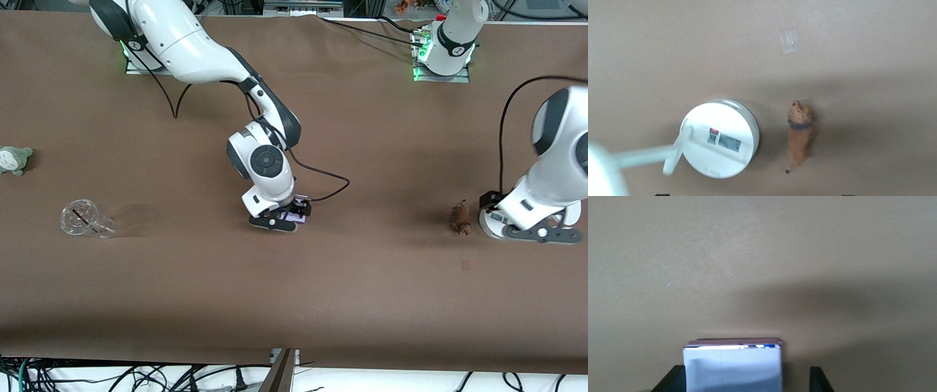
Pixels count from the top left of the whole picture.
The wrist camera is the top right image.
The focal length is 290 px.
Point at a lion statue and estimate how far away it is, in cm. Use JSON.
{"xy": [798, 135], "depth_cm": 38.3}
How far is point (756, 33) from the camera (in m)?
0.424
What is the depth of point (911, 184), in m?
0.424
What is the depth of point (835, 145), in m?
0.434
